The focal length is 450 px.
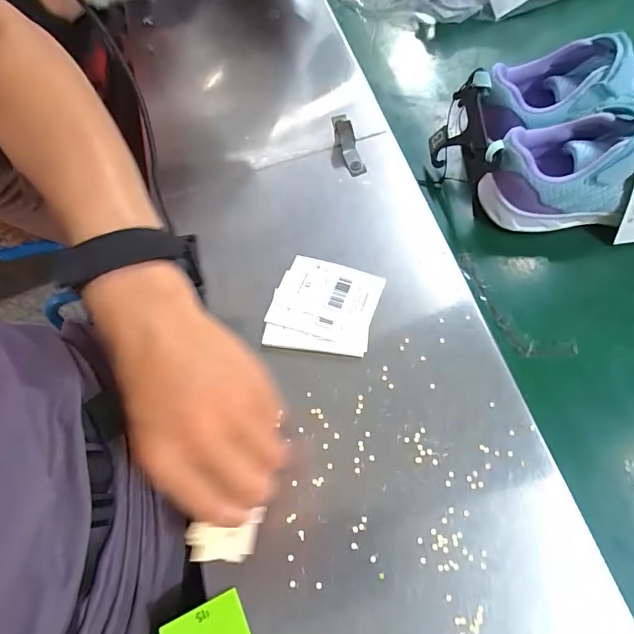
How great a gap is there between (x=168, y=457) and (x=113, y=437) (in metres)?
0.11

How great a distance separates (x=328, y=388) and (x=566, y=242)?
0.25m

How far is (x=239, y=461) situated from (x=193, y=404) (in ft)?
0.12

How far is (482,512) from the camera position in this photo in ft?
0.95

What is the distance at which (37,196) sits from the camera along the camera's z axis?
0.60m

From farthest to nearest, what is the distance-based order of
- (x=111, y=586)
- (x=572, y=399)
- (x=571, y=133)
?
(x=571, y=133) > (x=572, y=399) > (x=111, y=586)

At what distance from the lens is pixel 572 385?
339 mm

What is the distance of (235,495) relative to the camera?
23.2cm

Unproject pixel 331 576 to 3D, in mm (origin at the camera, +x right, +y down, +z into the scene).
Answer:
(9, 161, 284)

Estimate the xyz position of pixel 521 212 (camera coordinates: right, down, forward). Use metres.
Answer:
(0.173, -0.088, 0.378)

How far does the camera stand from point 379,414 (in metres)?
0.32

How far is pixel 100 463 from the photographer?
0.953 ft

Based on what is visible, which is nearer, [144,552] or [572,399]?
[144,552]

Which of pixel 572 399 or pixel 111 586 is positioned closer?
pixel 111 586

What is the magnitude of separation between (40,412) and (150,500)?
0.314 feet

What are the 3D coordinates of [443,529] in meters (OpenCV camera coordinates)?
(0.080, 0.134, 0.287)

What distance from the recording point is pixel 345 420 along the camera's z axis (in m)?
0.32

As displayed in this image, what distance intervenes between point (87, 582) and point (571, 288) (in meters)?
0.40

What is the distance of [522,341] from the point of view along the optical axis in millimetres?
357

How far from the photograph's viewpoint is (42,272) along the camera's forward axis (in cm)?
69.7

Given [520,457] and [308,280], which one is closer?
[520,457]

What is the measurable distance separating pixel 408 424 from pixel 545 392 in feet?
0.36

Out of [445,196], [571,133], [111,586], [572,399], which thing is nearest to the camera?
[111,586]
